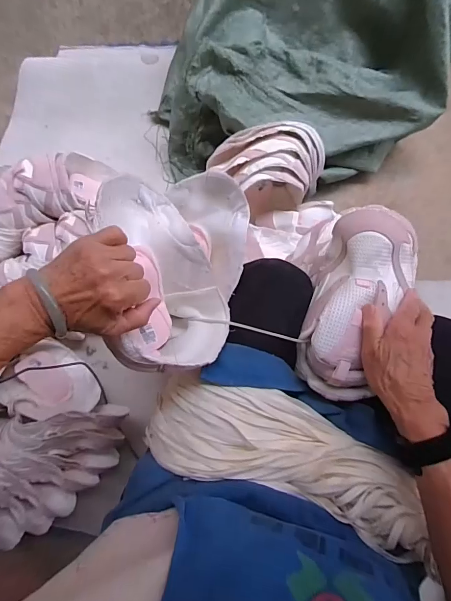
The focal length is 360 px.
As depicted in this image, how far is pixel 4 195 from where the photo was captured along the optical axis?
769 millimetres

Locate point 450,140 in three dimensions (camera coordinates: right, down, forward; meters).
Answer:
(0.644, -0.456, 1.022)

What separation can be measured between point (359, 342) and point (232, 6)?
0.862 m

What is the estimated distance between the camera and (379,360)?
38.1cm

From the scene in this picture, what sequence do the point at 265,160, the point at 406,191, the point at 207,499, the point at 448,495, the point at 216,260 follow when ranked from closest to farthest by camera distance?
the point at 448,495 < the point at 207,499 < the point at 216,260 < the point at 265,160 < the point at 406,191

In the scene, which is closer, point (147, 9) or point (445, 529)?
point (445, 529)

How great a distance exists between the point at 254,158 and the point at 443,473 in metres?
0.562

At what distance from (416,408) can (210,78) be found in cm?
79.7

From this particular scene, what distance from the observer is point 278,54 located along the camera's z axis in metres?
0.843

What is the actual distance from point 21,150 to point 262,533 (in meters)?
1.107

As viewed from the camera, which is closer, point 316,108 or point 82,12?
point 316,108

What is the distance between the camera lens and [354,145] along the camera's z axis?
0.878 m

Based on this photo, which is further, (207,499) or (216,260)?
(216,260)

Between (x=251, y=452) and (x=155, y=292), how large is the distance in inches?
8.64

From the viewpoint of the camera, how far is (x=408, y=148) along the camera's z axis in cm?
101.8

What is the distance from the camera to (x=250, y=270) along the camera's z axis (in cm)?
46.7

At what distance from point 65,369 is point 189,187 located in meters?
0.560

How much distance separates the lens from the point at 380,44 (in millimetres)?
908

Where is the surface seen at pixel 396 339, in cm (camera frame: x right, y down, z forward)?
(18.4, 4.2, 38.4)

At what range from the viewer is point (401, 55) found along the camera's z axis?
886 mm

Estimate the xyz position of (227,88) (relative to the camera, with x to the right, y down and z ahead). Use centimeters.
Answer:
(0.4, -48.5, 81.8)

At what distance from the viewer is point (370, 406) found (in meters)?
0.440

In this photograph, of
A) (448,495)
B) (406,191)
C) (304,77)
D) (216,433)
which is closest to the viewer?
(448,495)
